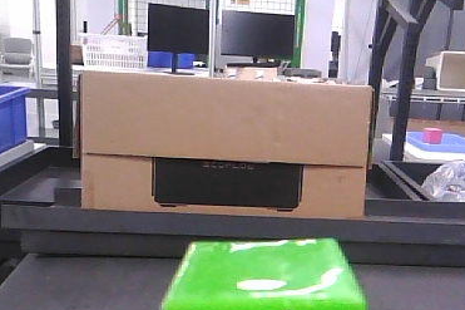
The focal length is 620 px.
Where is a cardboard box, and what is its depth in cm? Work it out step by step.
Position in the image: (172, 143)
Endpoints: (81, 139), (367, 150)
Apparent size = √((367 − 81)² + (150 − 139)²) = 286 px
Actual size ≈ 44.7 cm
Depth = focal length × actual size / apparent size = 620 × 44.7 / 286 = 96.9 cm
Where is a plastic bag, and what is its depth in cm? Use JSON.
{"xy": [455, 181], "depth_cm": 178.0}
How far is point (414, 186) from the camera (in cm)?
170.6
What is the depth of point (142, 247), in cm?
99.5
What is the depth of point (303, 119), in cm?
98.2
